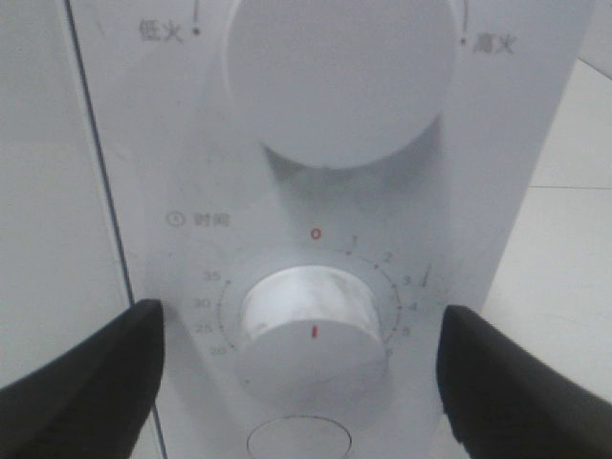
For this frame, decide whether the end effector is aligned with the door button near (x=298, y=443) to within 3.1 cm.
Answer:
No.
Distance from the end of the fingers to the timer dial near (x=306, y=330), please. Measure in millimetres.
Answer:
The distance from the fingertips to the timer dial near (x=306, y=330) is 13 mm.
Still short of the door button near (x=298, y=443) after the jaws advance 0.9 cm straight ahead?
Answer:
Yes.
